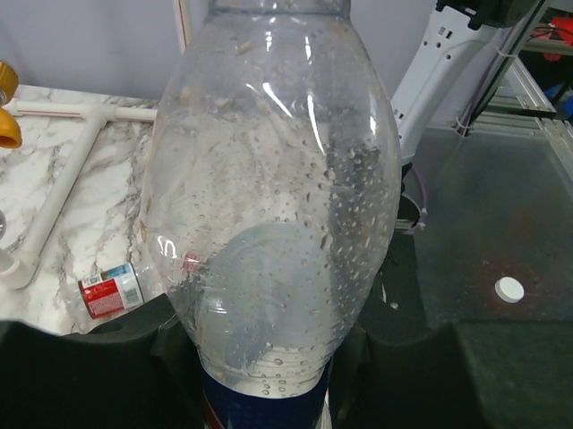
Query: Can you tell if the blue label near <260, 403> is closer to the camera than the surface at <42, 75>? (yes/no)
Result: Yes.
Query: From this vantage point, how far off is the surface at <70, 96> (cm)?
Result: Depth: 74.7 centimetres.
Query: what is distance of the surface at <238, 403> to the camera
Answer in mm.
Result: About 75 millimetres from the camera.
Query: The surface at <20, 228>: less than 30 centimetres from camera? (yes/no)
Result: No.
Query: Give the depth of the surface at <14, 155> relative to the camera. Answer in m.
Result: About 0.633 metres.
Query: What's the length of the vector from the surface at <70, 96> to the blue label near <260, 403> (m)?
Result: About 0.873 metres, straight-line.
